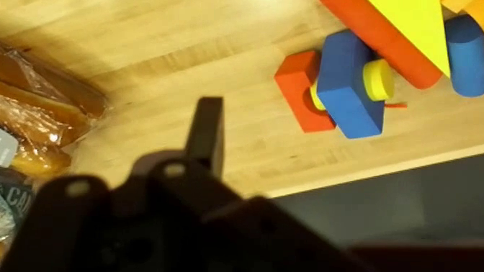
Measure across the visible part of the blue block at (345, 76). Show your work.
Actual span ≈ 10.6 cm
Endpoints: (337, 32), (358, 137)
Span in the image = sqrt((358 - 337)^2 + (137 - 32)^2) = 107 px
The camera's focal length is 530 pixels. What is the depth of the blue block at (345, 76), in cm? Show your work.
Distance = focal length * actual span / span in the image = 530 * 10.6 / 107 = 52.5 cm
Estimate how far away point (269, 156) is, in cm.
67.9
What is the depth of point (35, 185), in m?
0.645
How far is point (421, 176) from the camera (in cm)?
220.1
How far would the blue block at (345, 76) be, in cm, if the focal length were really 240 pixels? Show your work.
Distance = focal length * actual span / span in the image = 240 * 10.6 / 107 = 23.8 cm
